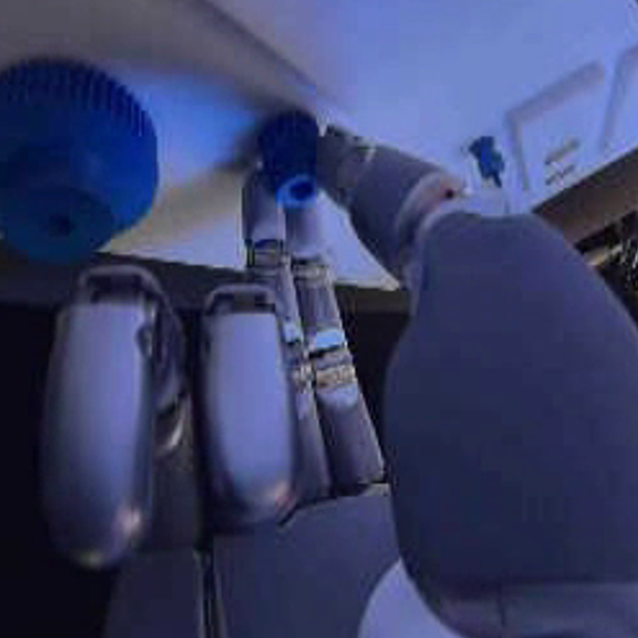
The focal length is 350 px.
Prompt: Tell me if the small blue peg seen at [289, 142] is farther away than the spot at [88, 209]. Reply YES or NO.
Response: YES.

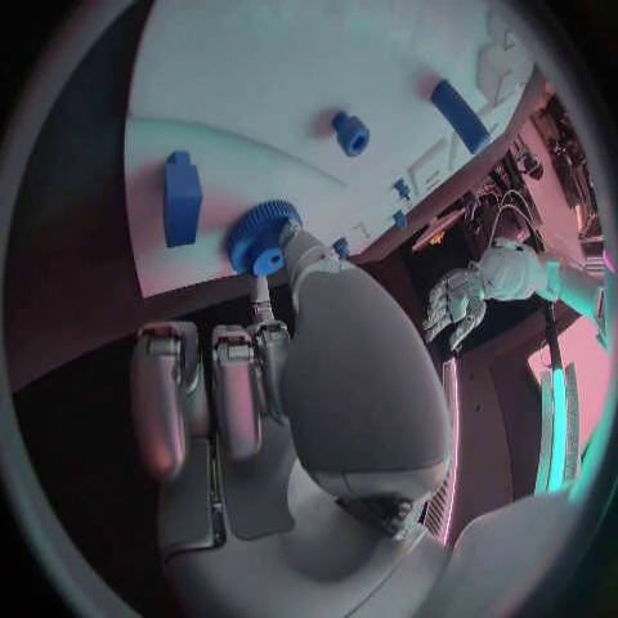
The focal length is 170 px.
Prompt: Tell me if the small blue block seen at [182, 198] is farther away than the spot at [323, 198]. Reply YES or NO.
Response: NO.

